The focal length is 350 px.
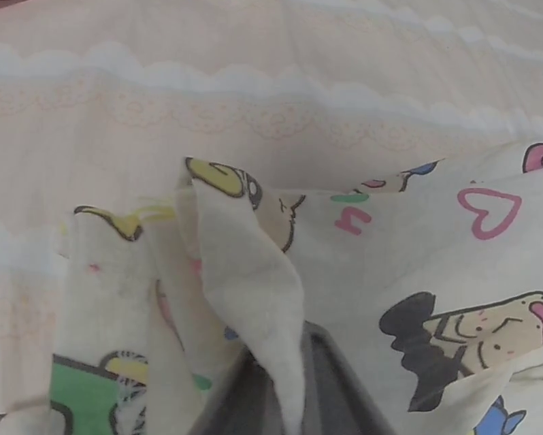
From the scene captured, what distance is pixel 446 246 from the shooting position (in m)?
0.100

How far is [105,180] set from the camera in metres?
0.115

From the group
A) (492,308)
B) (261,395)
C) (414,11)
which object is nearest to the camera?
(261,395)

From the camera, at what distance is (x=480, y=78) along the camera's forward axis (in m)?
0.186

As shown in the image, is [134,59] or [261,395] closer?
[261,395]

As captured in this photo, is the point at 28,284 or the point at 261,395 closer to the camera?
the point at 261,395

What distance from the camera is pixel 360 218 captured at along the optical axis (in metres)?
0.106

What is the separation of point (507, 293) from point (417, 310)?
0.104 feet

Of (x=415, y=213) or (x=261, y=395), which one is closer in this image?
(x=261, y=395)

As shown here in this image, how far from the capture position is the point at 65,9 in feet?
0.441

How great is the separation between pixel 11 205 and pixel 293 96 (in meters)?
0.116

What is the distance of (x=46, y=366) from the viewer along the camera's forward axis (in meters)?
0.091

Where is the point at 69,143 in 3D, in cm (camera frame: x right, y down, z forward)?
(-7.3, -2.4, 11.6)

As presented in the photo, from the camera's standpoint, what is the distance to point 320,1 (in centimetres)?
17.5

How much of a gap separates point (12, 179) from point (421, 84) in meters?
0.191

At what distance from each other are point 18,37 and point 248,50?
107 mm

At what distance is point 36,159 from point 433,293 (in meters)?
0.136

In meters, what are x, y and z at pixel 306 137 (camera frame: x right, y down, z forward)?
(0.014, -0.032, 0.139)

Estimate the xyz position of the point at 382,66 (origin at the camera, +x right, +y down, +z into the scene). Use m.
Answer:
(0.058, -0.077, 0.166)

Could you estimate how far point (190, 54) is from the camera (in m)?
0.141

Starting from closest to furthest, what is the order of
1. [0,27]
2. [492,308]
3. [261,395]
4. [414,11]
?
[261,395] < [492,308] < [0,27] < [414,11]

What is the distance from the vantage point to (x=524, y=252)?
103 mm
